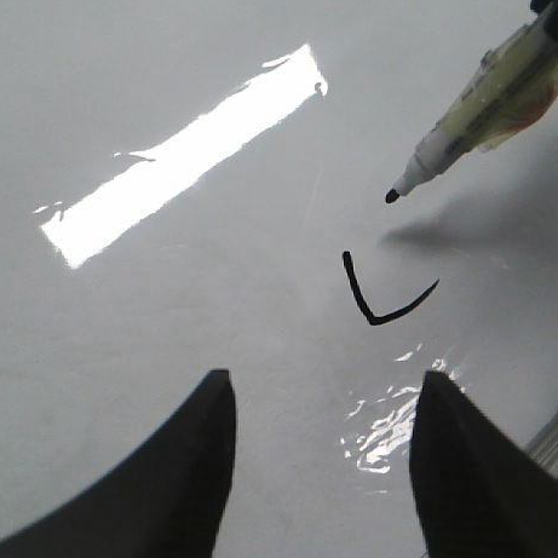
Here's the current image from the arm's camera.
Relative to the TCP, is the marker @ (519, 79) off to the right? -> Yes
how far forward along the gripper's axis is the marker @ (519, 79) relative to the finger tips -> Roughly 106mm
